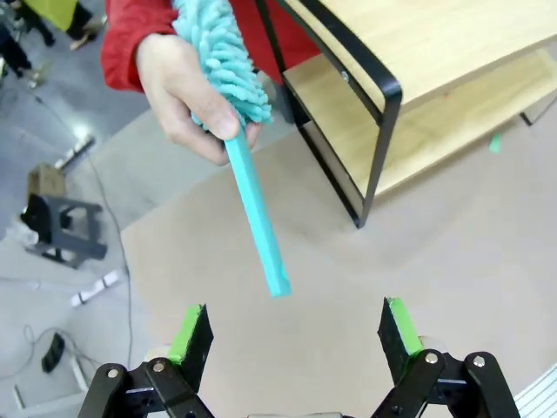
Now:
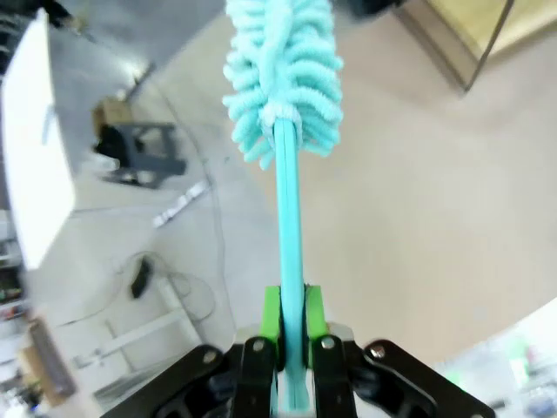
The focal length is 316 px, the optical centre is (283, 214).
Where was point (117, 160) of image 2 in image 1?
[37, 234]
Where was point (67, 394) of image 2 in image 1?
out of view
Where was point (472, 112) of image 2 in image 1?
[362, 248]
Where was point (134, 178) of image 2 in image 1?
[57, 254]
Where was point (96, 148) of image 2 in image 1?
[21, 217]
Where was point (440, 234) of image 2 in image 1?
[317, 373]
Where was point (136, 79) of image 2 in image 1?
[74, 150]
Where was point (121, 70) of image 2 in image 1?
[62, 137]
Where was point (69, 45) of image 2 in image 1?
[25, 97]
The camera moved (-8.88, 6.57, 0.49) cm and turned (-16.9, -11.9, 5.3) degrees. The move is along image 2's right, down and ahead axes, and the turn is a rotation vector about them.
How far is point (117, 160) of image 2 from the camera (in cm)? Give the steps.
In image 1: (37, 234)
Lens distortion: too large to triangulate
Estimated depth ≈ 134.1 cm
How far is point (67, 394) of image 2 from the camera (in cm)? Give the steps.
In image 1: out of view, so can't triangulate
Estimated depth ≈ 107.7 cm
